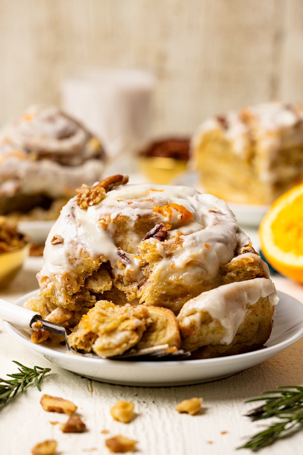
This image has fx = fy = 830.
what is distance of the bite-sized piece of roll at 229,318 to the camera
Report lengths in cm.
It's about 32.3 centimeters away.
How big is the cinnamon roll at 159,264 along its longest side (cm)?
9.9 centimeters end to end.
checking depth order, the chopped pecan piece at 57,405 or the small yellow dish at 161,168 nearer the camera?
Going with the chopped pecan piece.
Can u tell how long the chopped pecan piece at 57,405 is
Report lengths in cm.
Maybe 1.4 centimeters.
